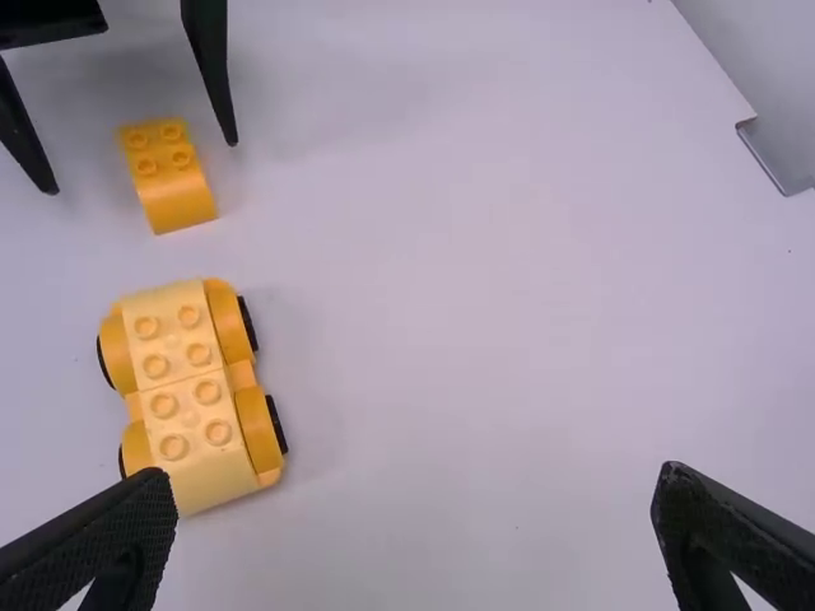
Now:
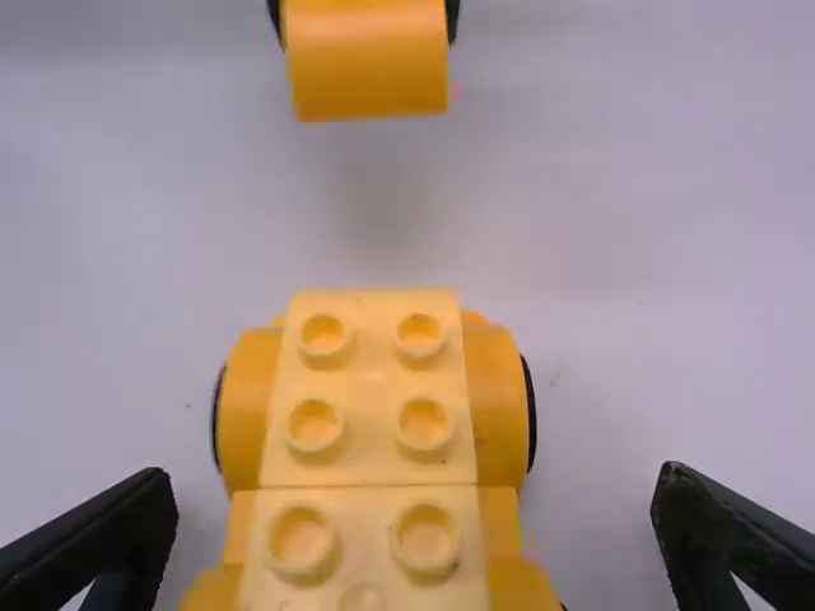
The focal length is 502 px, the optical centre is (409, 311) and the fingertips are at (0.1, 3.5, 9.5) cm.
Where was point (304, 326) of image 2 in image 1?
[134, 324]
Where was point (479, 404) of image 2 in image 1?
[222, 330]
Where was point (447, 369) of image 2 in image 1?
[204, 327]
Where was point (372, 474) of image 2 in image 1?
[182, 376]
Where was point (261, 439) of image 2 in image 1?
[133, 373]
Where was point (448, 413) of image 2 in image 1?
[206, 346]
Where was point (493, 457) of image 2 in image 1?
[233, 351]
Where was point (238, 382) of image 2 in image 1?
[110, 349]
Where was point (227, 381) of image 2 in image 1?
[104, 349]
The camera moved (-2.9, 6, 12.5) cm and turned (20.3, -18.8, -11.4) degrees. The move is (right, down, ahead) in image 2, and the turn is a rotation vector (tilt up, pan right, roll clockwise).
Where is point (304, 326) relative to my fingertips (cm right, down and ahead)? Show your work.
Same point in image 1: (134, 324)
Lens distortion: small
With the camera's turn undone = (134, 324) rotated by (-20.3, 18.8, 11.4) degrees = (298, 462)
Disparity in y = 462 - 326 = 136 px
Pixels from centre = 462 - 311 = 151 px
Depth = (focal length * move down - pixels from centre * move ahead) / disparity = (502 * 6 - 151 * 12.5) / 136 = (3012 - 1887.5) / 136 = 1124.5 / 136 = 8.3 cm
Right of the camera = (x - centre x) * depth / focal length = (304 - 409) * 8.3 / 502 = -1.7 cm
Down from the camera = (y - centre y) * depth / focal length = (326 - 311) * 8.3 / 502 = 0.2 cm
Offset = (right, down, depth) - fingertips = (-1.7, 0.2, 8.3) - (0.1, 3.5, 9.5) = (-1.8, -3.3, -1.2) cm
Between the fingers? no
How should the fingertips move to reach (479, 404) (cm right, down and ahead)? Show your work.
Same point in image 1: (222, 330)
Lens distortion: small
With the camera's turn undone = (222, 330) rotated by (-20.3, 18.8, 11.4) degrees = (371, 489)
Disparity in x = 371 - 479 = -108 px
Pixels from centre = 371 - 409 = -38 px
Depth = (focal length * move right - pixels from centre * move ahead) / disparity = (502 * (-2.9) - (-38) * 12.5) / (-108) = (-1455.8 - (-475)) / (-108) = -980.8 / (-108) = 9.1 cm
Right of the camera = (x - centre x) * depth / focal length = (479 - 409) * 9.1 / 502 = 1.3 cm
Down from the camera = (y - centre y) * depth / focal length = (404 - 311) * 9.1 / 502 = 1.7 cm
Offset = (right, down, depth) - fingertips = (1.3, 1.7, 9.1) - (0.1, 3.5, 9.5) = (1.2, -1.8, -0.4) cm
Between the fingers? maybe
